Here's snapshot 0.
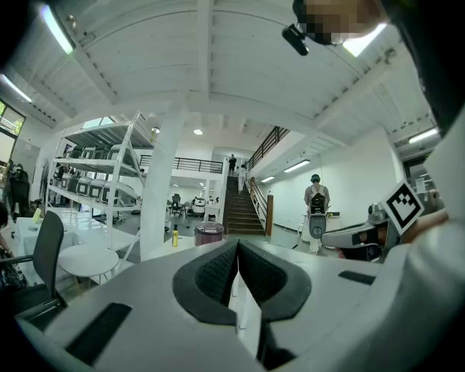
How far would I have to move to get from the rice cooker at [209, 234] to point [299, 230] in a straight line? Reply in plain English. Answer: approx 10.9 feet
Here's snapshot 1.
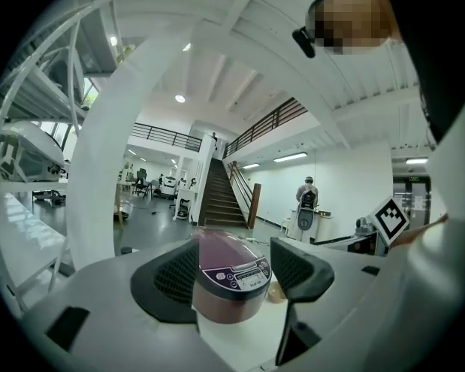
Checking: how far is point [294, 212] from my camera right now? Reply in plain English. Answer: Somewhere near 8.9 feet.
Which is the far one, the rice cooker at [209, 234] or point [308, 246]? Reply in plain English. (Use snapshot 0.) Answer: Point [308, 246], I'd say.
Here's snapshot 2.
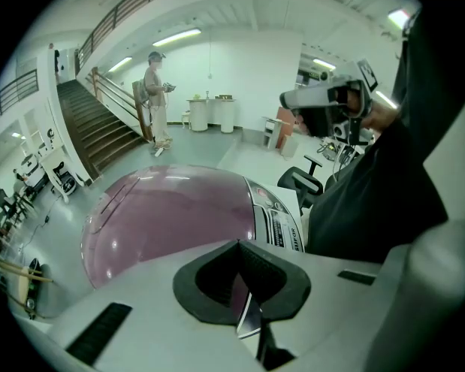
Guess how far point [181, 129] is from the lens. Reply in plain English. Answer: Maybe 8.7 feet.
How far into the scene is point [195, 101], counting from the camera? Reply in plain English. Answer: Somewhere near 6.9 feet.
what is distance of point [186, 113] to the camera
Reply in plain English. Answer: Maybe 7.9 feet.
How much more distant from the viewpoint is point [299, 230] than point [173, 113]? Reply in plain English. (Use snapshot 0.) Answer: Something like 5.6 feet.
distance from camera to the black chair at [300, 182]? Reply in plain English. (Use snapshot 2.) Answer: 2.6 feet or so.
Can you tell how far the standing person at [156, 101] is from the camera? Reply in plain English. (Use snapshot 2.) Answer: It's roughly 4.8 feet from the lens.
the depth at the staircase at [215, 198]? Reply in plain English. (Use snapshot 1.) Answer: Its depth is about 11.9 feet.
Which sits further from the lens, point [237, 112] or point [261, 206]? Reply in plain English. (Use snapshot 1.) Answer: I think point [237, 112].
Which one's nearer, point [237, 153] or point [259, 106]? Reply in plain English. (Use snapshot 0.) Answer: Looks like point [259, 106].
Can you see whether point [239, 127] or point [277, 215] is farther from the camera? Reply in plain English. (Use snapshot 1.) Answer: Point [239, 127].
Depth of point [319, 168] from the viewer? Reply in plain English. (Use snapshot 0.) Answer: I'd estimate 9.6 feet.
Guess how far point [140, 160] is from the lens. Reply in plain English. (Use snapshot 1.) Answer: I'd say 18.7 feet.
